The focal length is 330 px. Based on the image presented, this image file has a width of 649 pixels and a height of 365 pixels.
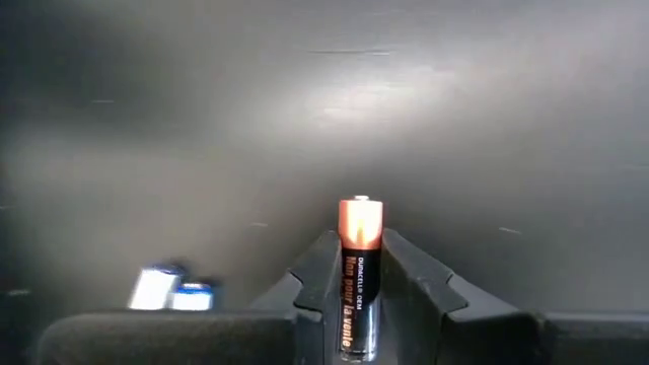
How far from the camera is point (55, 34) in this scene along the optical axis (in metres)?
0.138

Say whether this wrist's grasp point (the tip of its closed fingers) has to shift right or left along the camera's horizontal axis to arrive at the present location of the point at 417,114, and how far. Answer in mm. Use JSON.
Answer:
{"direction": "right", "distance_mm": 22}

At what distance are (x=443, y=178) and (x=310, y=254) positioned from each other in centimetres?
6.1

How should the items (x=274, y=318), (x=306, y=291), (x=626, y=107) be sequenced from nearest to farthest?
(x=274, y=318) < (x=306, y=291) < (x=626, y=107)

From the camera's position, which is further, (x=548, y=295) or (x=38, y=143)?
(x=38, y=143)

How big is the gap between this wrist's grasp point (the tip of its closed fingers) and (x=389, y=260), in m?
0.028

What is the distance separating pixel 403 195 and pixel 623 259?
0.247ft

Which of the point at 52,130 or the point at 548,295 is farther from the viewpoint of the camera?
the point at 52,130

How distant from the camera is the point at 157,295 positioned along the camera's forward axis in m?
0.125

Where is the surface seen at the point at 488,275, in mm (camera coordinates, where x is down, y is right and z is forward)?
(31, 57, 115)

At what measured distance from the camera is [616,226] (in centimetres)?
10.9

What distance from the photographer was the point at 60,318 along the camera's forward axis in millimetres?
139

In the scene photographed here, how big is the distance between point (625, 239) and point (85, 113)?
208 mm

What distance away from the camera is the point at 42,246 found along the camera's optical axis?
140 millimetres

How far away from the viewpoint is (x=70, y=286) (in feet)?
0.454

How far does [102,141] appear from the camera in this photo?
135 mm

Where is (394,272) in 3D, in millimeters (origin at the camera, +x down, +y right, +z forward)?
(21, 16, 79)

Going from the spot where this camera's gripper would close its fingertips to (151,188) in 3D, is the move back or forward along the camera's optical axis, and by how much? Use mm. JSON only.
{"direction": "forward", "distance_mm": 23}

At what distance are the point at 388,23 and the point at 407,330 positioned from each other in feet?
0.334

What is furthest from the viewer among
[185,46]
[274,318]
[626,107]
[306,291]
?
[185,46]

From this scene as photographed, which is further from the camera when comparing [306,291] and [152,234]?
[152,234]

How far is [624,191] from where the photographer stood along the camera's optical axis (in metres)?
0.108

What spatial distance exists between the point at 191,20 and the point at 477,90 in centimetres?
11.2

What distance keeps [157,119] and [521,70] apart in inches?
5.40

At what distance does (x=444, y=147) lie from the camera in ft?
0.381

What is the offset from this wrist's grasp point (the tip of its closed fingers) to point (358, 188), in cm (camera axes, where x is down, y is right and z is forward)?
(-1.8, 0.1, 1.1)

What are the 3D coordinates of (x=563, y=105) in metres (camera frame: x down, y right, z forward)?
(-0.027, 0.080, 0.111)
